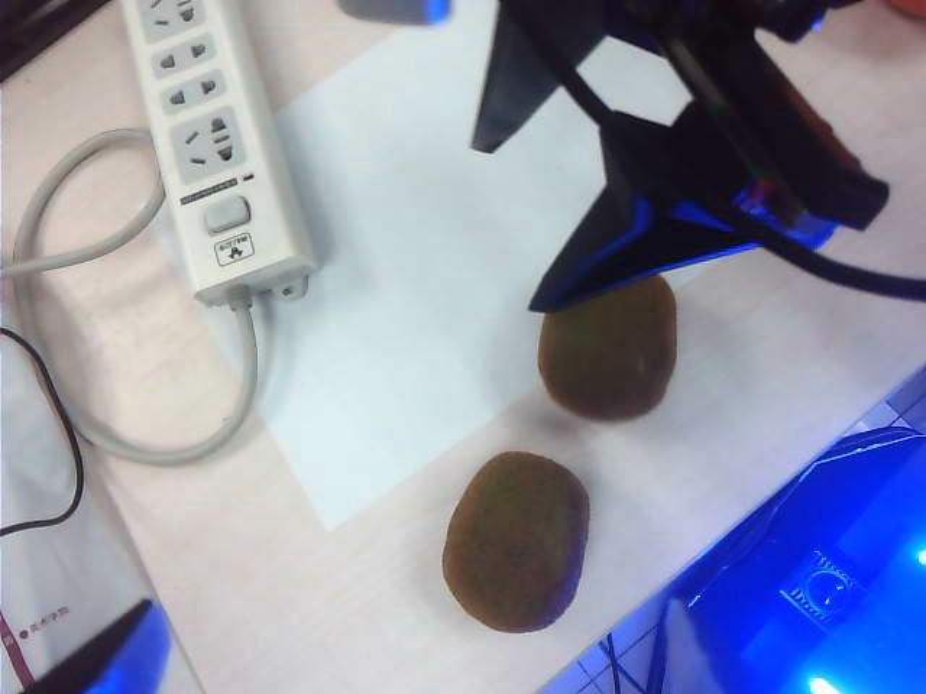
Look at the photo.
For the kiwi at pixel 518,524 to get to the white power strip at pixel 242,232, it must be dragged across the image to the left.
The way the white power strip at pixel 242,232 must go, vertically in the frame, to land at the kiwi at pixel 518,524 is down.
